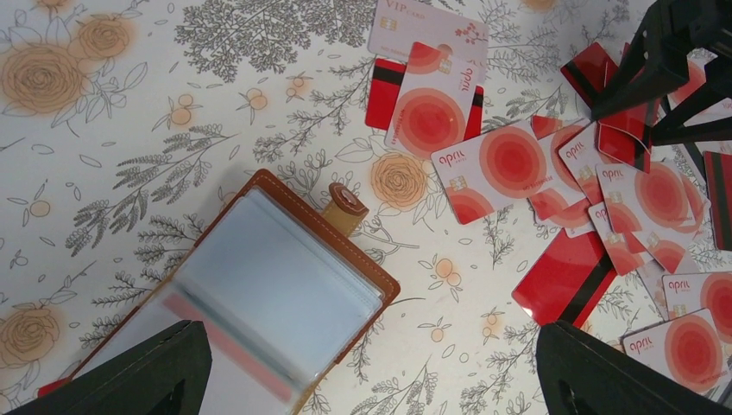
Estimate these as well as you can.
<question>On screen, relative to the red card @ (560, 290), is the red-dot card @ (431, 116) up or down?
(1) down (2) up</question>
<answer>2</answer>
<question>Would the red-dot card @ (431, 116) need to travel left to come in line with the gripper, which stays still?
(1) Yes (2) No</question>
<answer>1</answer>
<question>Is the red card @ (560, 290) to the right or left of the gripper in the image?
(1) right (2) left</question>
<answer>1</answer>
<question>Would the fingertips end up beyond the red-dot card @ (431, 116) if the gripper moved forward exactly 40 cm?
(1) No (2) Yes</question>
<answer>2</answer>
